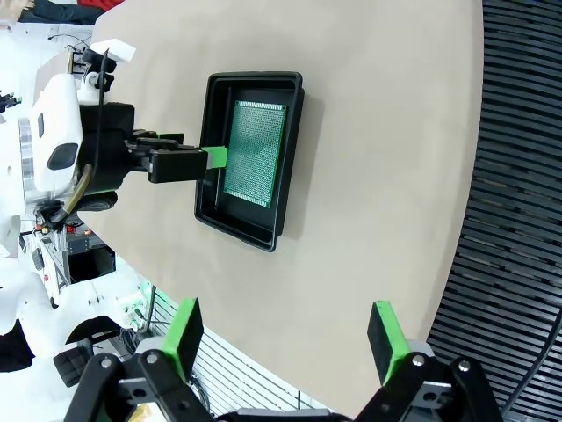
> camera to the tray located at column 245, row 221 distance pls
No need to be exact.
About 392 millimeters.
> Give the 3D distance separating the tray located at column 245, row 221 and the rack located at column 519, row 220. No need to be exact.
About 303 millimeters.
> Depth comparison between point column 54, row 28 and point column 22, row 130: which is farther?
Point column 54, row 28.
> Point column 506, row 22 or point column 221, row 141: which one is nearer the camera?
Point column 506, row 22.
> The rack located at column 519, row 220 and point column 162, row 197: which is further from the camera?
Point column 162, row 197.
> I'm trying to tell which is farther from the camera, point column 97, row 242 or point column 277, row 110.
Point column 97, row 242.
